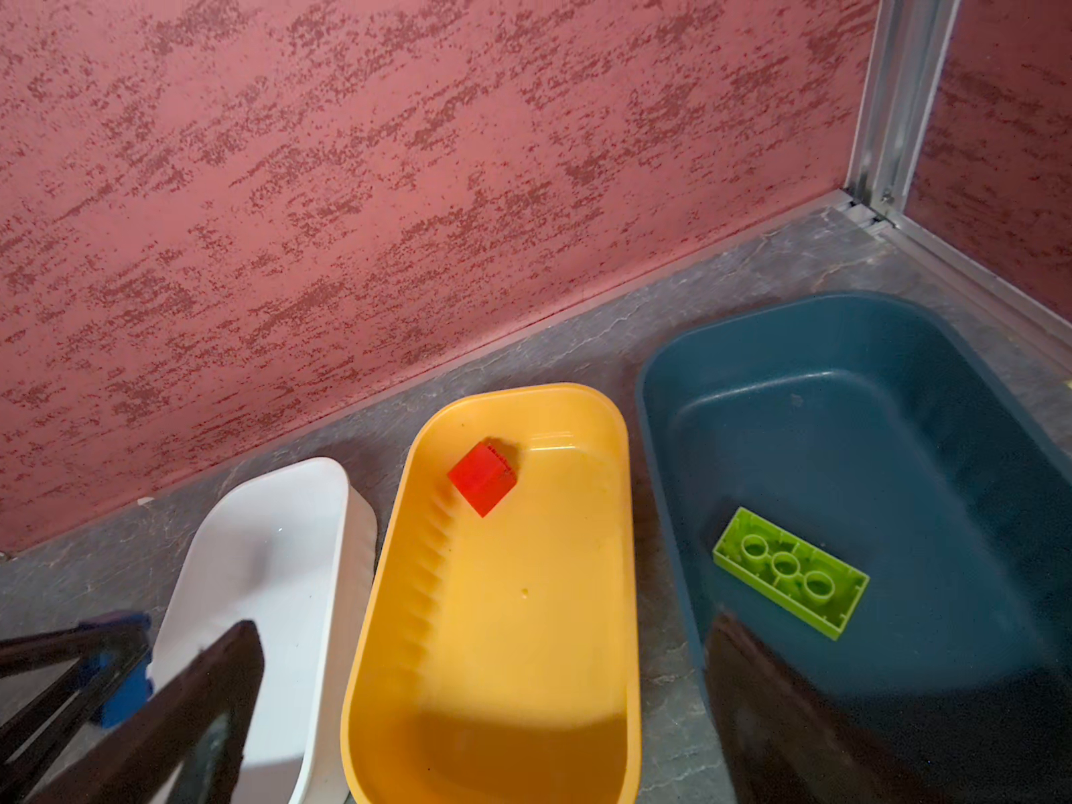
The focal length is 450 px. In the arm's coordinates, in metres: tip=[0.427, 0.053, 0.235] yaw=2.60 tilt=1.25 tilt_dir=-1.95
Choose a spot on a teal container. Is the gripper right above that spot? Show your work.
Teal container: at (886, 453)
Going straight down, the gripper lands at: (626, 743)
Gap right in the image ≈ 0.173 m
Gap up in the image ≈ 0.129 m
Image right, in the arm's axes = (cos(yaw), sin(yaw)) = (cos(2.60), sin(2.60)) = (-0.857, 0.516)
Image up, in the arm's axes = (-sin(yaw), cos(yaw)) = (-0.516, -0.857)
Move = gap right × image right + gap up × image up = 0.173 × (-0.857, 0.516) + 0.129 × (-0.516, -0.857) = (-0.215, -0.021) m
Target = tip + move = (0.427, 0.053) + (-0.215, -0.021) = (0.212, 0.032) m
Distance to move = √((-0.215)² + (-0.021)²) = 0.216 m
Lined up (within 0.02 m)? 0.216 ≥ 0.02, so no
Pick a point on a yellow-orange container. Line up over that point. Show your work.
Yellow-orange container: at (504, 627)
Going straight down, the gripper lands at: (626, 743)
Gap right in the image ≈ -0.079 m
Gap up in the image ≈ 0.071 m
Image right, in the arm's axes = (cos(yaw), sin(yaw)) = (cos(2.60), sin(2.60)) = (-0.857, 0.516)
Image up, in the arm's axes = (-sin(yaw), cos(yaw)) = (-0.516, -0.857)
Move = gap right × image right + gap up × image up = -0.079 × (-0.857, 0.516) + 0.071 × (-0.516, -0.857) = (0.031, -0.102) m
Target = tip + move = (0.427, 0.053) + (0.031, -0.102) = (0.458, -0.049) m
Distance to move = √(0.031² + (-0.102)²) = 0.107 m
Already lined up (within 0.02 m)? 0.107 ≥ 0.02, so no
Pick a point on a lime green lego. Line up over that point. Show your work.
Lime green lego: at (790, 570)
Going straight down, the gripper lands at: (626, 743)
Gap right in the image ≈ 0.097 m
Gap up in the image ≈ 0.072 m
Image right, in the arm's axes = (cos(yaw), sin(yaw)) = (cos(2.60), sin(2.60)) = (-0.857, 0.516)
Image up, in the arm's axes = (-sin(yaw), cos(yaw)) = (-0.516, -0.857)
Move = gap right × image right + gap up × image up = 0.097 × (-0.857, 0.516) + 0.072 × (-0.516, -0.857) = (-0.120, -0.012) m
Target = tip + move = (0.427, 0.053) + (-0.120, -0.012) = (0.307, 0.041) m
Distance to move = √((-0.120)² + (-0.012)²) = 0.121 m
Already lined up (within 0.02 m)? 0.121 ≥ 0.02, so no
